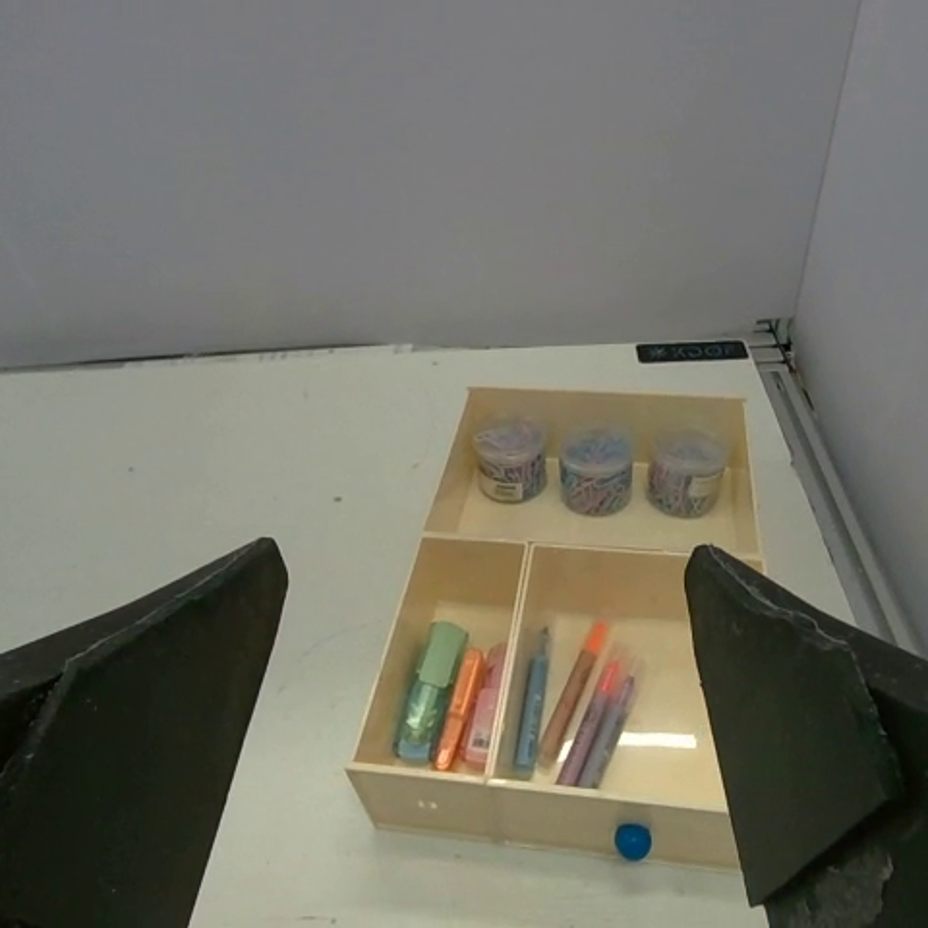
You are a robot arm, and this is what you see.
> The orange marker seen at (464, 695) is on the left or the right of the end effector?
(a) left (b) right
a
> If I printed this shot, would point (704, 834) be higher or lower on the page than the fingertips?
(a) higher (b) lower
b
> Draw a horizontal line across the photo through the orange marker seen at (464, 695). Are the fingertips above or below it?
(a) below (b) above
b
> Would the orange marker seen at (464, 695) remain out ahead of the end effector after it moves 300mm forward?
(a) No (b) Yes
a
